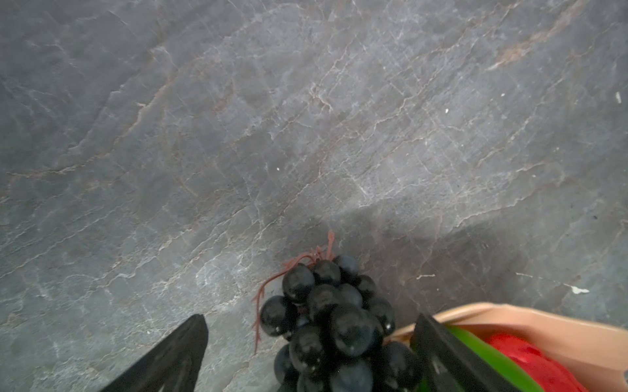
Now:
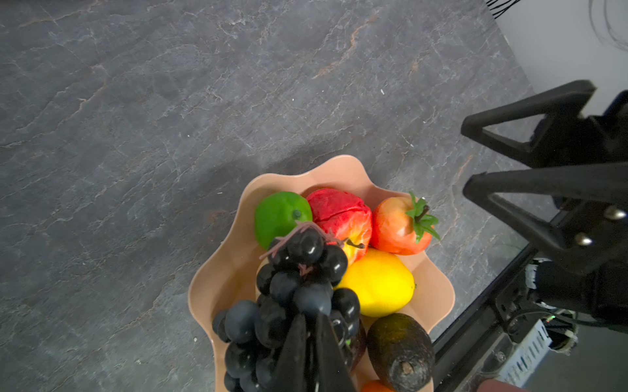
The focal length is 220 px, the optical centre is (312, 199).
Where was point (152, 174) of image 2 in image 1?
[227, 225]
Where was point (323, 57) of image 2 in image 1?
[519, 24]
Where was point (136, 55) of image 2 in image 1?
[212, 28]
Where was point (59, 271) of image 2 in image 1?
[123, 337]
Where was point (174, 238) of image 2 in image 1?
[250, 317]
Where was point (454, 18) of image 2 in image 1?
out of view
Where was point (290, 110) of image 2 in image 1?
[438, 132]
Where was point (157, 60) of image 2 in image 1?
[240, 36]
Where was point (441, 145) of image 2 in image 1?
out of view
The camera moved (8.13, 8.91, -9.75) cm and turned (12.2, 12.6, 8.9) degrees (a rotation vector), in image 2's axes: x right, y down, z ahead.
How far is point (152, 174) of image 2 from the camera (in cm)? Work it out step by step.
In image 1: (227, 225)
Lens distortion: small
Without the rotation = (227, 225) rotated by (-12.2, -12.6, -8.9) degrees = (168, 301)
Shift in y = 301 - 174 = 127 px
Pixels from centre = 301 - 199 = 102 px
Depth = (focal length · move down - pixels from centre · move ahead) / shift = (220 · 8.91 - 102 · (-9.75)) / 127 = (1960.2 - (-994.5)) / 127 = 2954.7 / 127 = 23.3 cm
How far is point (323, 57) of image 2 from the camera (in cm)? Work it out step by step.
In image 1: (519, 24)
Lens distortion: small, but non-square pixels can throw off triangulation
Depth ≈ 32.2 cm
